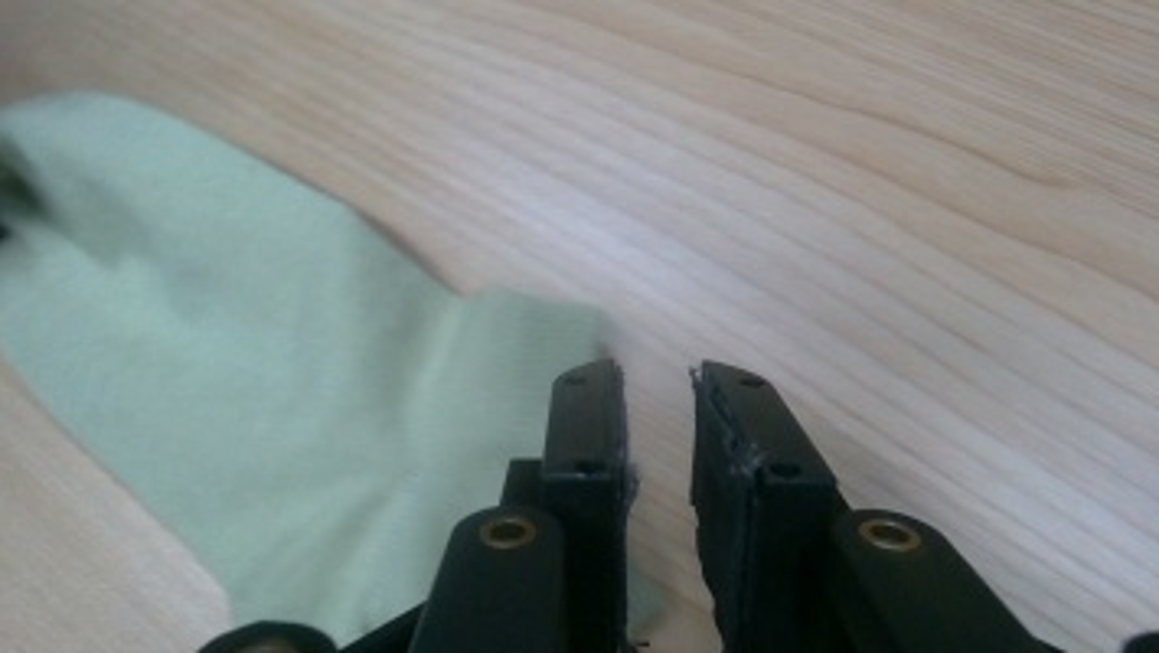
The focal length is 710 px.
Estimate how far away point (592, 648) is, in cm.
7.8
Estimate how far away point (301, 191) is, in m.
0.165
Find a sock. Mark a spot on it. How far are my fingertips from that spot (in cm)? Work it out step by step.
Where the fingertips would meet: pixel (642, 432), depth: about 11.2 cm
Sock: pixel (253, 406), depth: about 15.3 cm
Ahead = object depth - fingertip depth = 15.3 - 11.2 = 4.1 cm
Right of the fingertips: about -8.1 cm
Down from the fingertips: about -0.3 cm
Total distance = sqrt(ahead^2 + right^2 + down^2) = sqrt(4.1^2 + (-8.1)^2 + (-0.3)^2) = 9.1 cm
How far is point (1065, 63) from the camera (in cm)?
16.1
